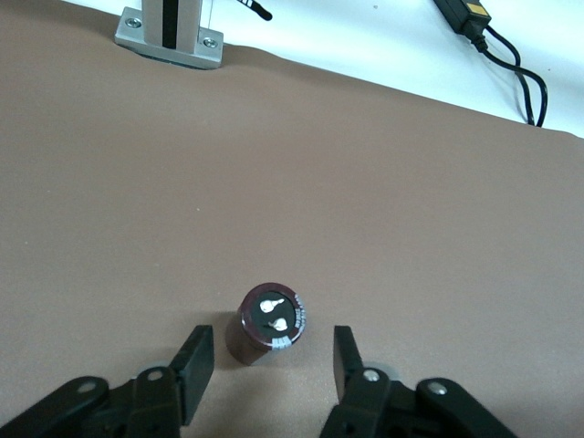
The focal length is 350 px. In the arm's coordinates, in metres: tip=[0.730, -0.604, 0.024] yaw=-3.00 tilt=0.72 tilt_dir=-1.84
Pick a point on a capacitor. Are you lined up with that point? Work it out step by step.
Capacitor: pixel (270, 322)
Going straight down, the gripper lands at: (272, 356)
Offset right in the image: about -0.007 m
Offset up in the image: about 0.010 m
Image right, in the arm's axes = (cos(yaw), sin(yaw)) = (cos(-3.00), sin(-3.00)) = (-0.990, -0.141)
Image up, in the arm's axes = (-sin(yaw), cos(yaw)) = (0.141, -0.990)
Move = offset right * image right + offset up * image up = -0.007 * (-0.990, -0.141) + 0.010 * (0.141, -0.990) = (0.008, -0.009) m
Target = tip + move = (0.730, -0.604) + (0.008, -0.009) = (0.738, -0.613) m
Length of the move = sqrt(0.008^2 + (-0.009)^2) = 0.012 m
Lined up (within 0.02 m)? 0.012 < 0.02, so yes
